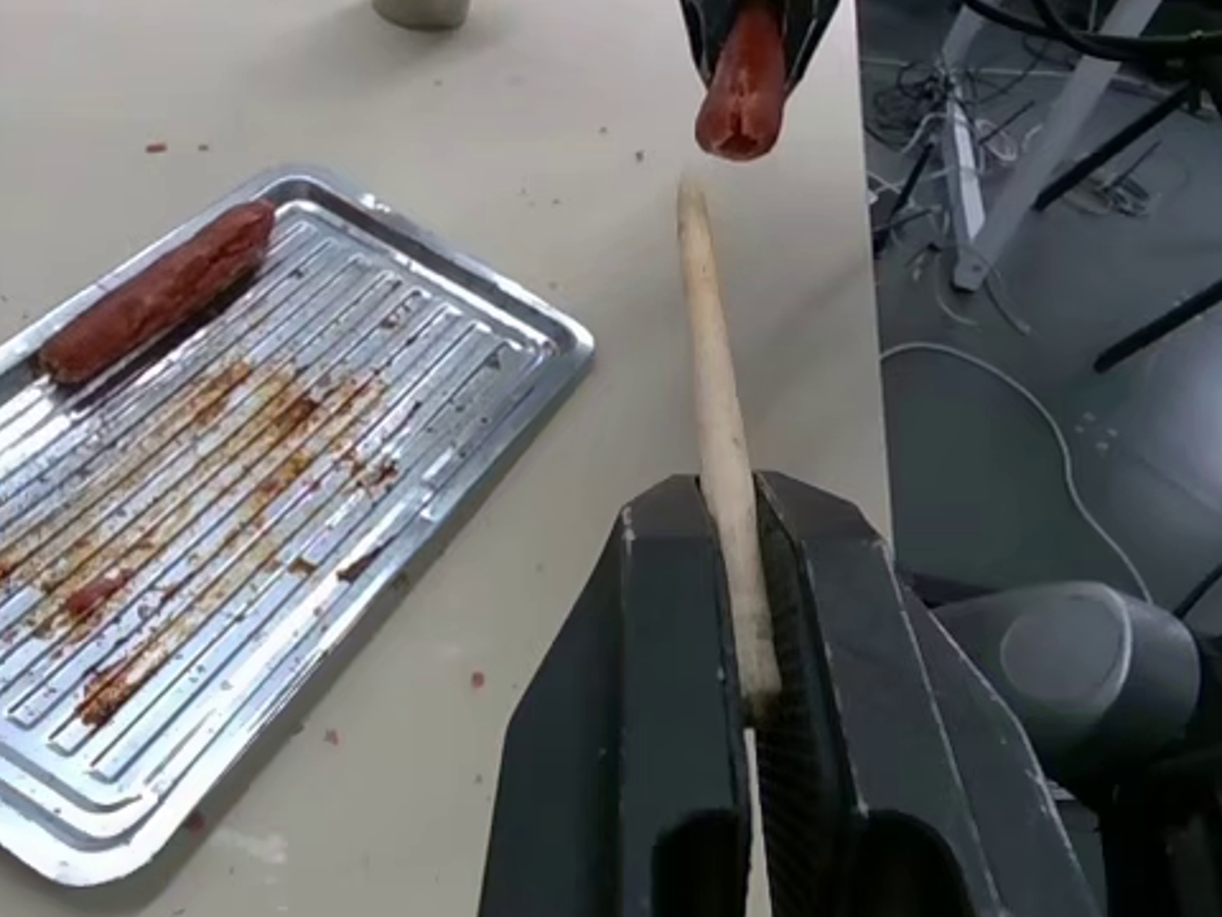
Q1. How wide does the sausage at (227, 248) measure, in centimetres? Answer in JSON.
A1. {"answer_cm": 1.8}

Q2. What is the distance between the camera and the pale wooden skewer at (724, 462), in centimetres? Answer in JSON.
A2. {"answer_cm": 10.2}

Q3. Estimate the camera's range to the sausage at (227, 248). Use centimetres. Answer in JSON.
A3. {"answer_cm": 32.9}

